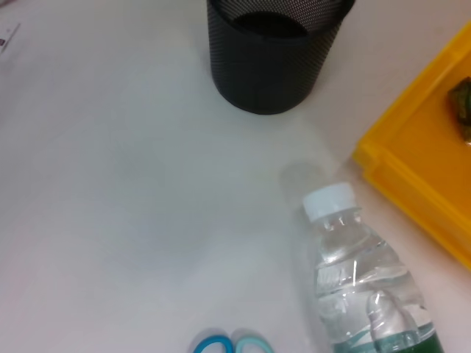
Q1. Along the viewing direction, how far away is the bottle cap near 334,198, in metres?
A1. about 0.270 metres

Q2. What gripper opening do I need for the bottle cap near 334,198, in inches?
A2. about 0.6 inches

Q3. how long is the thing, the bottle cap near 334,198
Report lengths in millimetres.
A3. about 32 millimetres

